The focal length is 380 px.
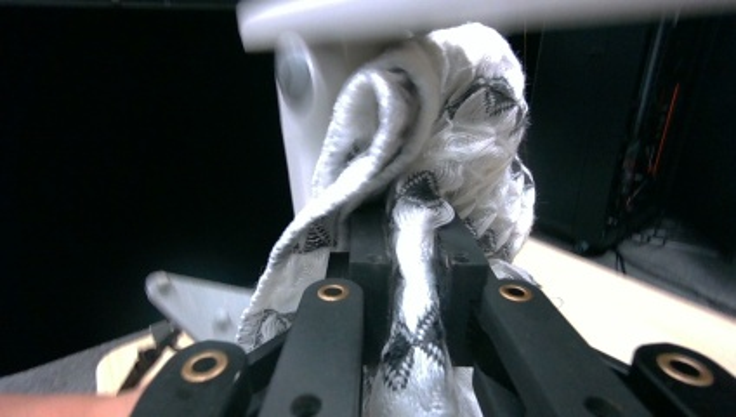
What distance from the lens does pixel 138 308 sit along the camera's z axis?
1.144m

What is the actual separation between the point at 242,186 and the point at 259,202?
0.081 meters

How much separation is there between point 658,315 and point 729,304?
52.53 inches

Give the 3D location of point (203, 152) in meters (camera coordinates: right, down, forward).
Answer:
(-0.484, -0.166, 1.115)

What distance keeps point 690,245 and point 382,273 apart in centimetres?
219.6

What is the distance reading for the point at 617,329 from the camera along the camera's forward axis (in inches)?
16.29

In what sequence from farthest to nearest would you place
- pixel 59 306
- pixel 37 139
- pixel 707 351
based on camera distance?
pixel 59 306
pixel 37 139
pixel 707 351

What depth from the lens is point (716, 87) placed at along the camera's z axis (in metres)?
1.584

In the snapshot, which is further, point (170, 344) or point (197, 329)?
point (170, 344)

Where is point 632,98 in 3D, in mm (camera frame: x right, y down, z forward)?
(1066, -442, 1504)

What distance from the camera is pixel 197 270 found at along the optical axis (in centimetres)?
121.3

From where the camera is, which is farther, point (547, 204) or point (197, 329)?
point (547, 204)

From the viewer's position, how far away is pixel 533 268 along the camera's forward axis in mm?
533

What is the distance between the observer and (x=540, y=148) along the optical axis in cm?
171.0

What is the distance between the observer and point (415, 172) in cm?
9.0

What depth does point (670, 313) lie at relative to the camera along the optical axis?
434mm

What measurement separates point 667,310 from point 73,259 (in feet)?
4.201

